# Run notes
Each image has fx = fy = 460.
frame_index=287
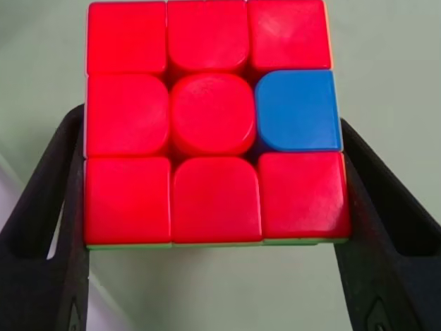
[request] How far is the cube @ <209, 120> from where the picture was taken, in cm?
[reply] 10.7 cm
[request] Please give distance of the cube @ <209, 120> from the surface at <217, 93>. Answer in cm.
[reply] 0.7 cm
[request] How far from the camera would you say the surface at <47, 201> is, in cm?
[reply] 9.7 cm
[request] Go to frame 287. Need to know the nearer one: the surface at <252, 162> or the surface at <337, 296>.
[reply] the surface at <252, 162>
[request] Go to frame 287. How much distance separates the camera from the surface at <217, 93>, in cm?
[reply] 10.9 cm
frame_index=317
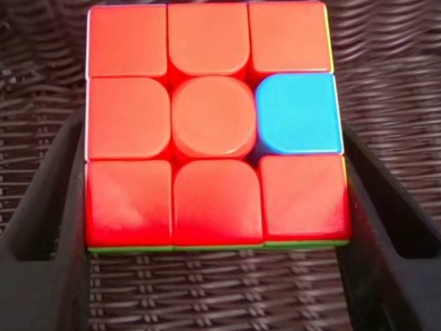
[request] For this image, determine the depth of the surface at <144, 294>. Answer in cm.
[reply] 18.9 cm
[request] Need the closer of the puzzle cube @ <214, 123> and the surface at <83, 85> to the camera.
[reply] the puzzle cube @ <214, 123>
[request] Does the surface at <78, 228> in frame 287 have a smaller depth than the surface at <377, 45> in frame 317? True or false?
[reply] true
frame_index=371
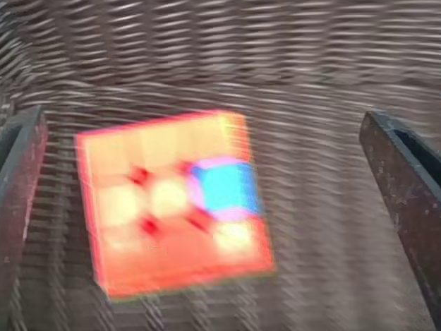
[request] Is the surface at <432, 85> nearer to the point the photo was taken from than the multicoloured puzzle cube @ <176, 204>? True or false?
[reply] false
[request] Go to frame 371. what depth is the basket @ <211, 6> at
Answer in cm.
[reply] 18.8 cm
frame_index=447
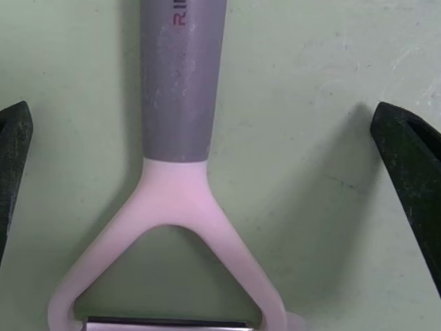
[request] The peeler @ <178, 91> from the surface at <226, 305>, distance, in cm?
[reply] 6.5 cm
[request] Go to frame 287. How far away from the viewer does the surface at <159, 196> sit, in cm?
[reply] 10.2 cm
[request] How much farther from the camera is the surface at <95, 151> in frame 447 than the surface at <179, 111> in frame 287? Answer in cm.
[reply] 2.3 cm
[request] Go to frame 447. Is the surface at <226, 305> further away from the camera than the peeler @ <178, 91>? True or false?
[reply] true
